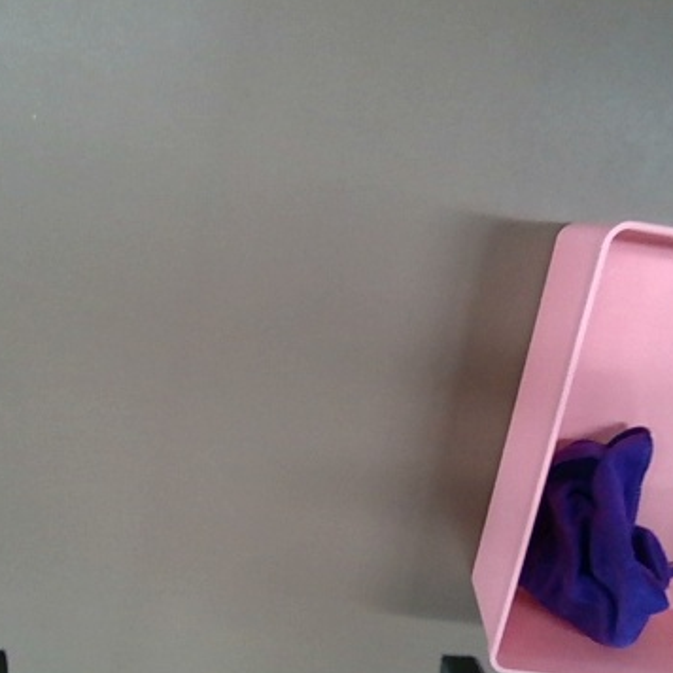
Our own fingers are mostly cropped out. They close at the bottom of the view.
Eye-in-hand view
How far must the arm move sideways so the gripper is aligned with the purple cloth at (598, 568)?
[A] 24.3 centimetres right [B] 24.3 centimetres left
=> A
How far ahead, along the approach direction, is the purple cloth at (598, 568) from the gripper fingers?
[A] 199.4 centimetres [B] 111.5 centimetres [C] 62.4 centimetres [D] 34.9 centimetres
=> D
